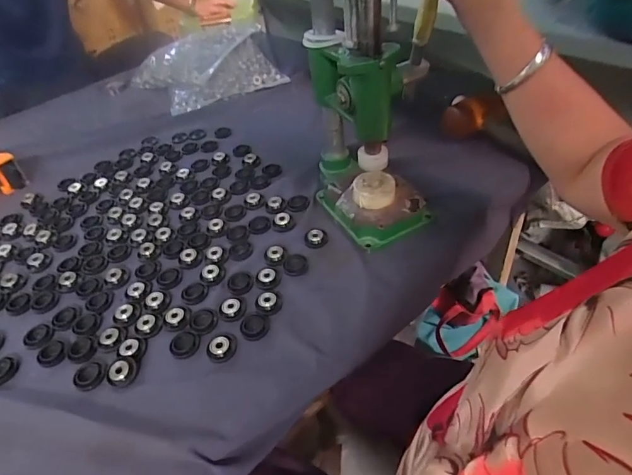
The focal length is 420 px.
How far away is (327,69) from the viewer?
0.533 meters

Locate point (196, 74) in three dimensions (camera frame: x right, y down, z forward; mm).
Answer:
(-255, -346, 900)

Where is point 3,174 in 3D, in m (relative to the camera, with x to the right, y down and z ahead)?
(-0.540, -0.108, 0.728)

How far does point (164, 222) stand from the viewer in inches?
25.69

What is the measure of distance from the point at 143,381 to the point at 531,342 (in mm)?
383

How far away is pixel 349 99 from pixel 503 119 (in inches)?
14.50

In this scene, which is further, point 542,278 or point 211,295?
point 542,278

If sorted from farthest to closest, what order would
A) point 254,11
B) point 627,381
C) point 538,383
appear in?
point 254,11
point 538,383
point 627,381

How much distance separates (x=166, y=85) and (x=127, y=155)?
0.248 meters

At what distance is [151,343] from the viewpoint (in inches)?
19.34

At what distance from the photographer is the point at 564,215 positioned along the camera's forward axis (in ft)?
2.746

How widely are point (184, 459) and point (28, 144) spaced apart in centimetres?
88.3

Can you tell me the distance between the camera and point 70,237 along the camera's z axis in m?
0.638

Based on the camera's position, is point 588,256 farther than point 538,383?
Yes

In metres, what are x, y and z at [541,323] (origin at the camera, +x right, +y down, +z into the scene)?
(0.167, 0.064, 0.312)

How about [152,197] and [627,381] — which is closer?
[627,381]

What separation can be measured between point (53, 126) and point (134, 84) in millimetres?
203

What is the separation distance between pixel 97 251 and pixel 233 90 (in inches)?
18.77

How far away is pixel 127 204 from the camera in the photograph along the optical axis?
0.678 metres

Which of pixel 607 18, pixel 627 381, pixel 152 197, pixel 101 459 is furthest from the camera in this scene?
pixel 152 197

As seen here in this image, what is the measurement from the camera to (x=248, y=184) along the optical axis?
68.7 centimetres

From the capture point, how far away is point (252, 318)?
49.8cm

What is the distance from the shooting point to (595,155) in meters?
0.416
